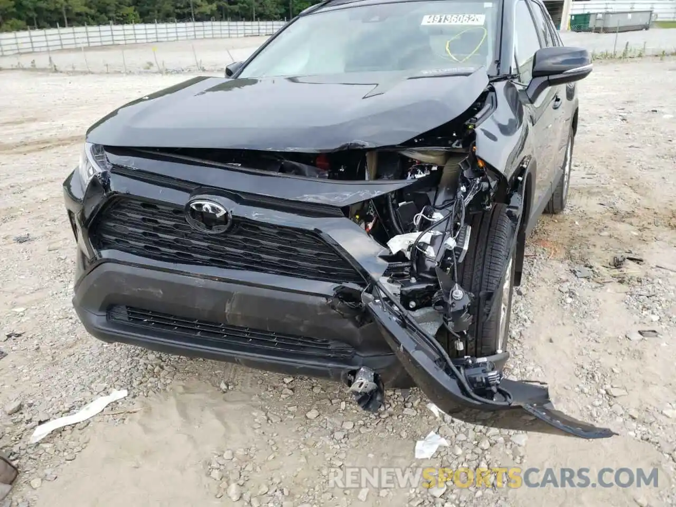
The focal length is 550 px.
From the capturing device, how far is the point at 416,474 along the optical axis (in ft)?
6.89

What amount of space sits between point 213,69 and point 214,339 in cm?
2145

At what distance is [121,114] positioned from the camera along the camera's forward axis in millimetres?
2318

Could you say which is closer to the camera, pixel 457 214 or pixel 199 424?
pixel 457 214

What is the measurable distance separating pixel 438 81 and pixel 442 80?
18 millimetres

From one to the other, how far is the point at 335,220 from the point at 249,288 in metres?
0.38

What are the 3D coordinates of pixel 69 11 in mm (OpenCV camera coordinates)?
(-28893, -26104, 59406)

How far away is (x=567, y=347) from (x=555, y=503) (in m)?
1.03

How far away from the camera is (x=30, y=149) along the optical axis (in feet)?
24.5

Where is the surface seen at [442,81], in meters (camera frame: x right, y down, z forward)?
(0.43, -0.71, 2.28)

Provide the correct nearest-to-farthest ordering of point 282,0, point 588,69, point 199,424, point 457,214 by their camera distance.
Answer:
1. point 457,214
2. point 199,424
3. point 588,69
4. point 282,0

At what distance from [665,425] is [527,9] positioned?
2621mm

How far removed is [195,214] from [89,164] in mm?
626

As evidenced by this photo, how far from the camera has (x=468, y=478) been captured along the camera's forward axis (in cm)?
207

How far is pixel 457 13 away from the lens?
10.2 feet

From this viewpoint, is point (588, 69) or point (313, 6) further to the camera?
point (313, 6)

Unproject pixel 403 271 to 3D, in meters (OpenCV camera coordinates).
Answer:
(0.21, 0.06, 1.79)

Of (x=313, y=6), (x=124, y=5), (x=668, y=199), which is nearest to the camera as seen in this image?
(x=313, y=6)

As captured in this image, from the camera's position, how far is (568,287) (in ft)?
11.2

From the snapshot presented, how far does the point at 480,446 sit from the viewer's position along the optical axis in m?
2.21

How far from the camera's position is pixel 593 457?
83.4 inches

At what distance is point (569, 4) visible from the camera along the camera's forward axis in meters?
49.6

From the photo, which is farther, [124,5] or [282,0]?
[282,0]
